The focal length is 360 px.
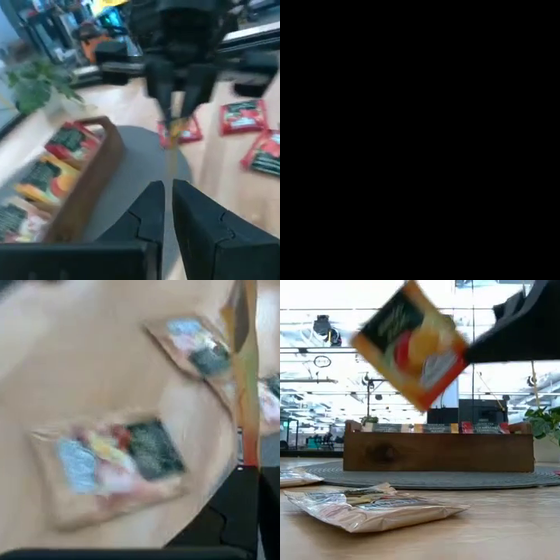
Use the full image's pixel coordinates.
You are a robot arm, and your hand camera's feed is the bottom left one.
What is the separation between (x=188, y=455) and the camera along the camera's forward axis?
22.7cm

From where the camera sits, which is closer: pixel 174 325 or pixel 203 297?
pixel 174 325

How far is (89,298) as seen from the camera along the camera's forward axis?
0.316 metres

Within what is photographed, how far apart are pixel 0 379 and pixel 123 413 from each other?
0.075 m

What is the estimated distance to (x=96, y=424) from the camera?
23.1 cm

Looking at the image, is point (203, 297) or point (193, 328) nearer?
point (193, 328)

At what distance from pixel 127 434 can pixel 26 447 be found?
2.18 inches

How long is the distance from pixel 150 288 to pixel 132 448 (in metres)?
0.189

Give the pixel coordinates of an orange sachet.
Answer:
(242,343)

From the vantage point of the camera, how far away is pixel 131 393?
0.836 feet

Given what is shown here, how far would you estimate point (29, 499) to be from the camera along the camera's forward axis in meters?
0.195

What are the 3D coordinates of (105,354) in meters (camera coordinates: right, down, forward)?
(-0.023, -0.048, 0.276)

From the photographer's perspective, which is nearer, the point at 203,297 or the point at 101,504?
the point at 101,504

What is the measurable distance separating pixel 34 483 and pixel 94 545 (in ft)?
0.148

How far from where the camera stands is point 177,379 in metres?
0.273

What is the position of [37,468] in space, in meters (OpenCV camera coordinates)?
(-0.052, 0.025, 0.207)

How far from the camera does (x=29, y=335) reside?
0.897 feet

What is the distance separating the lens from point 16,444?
215mm
